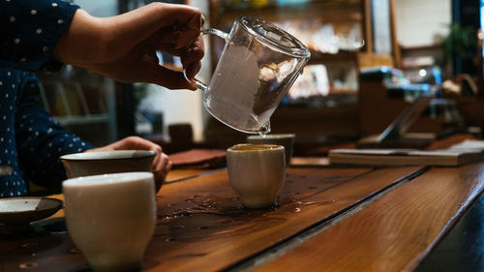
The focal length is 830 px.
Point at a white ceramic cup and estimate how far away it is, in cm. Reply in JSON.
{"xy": [257, 173], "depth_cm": 72.9}
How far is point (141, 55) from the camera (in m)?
0.797
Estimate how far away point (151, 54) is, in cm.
80.8
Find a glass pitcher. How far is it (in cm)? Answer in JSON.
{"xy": [253, 74], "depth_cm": 68.9}
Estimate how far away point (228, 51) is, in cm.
69.9
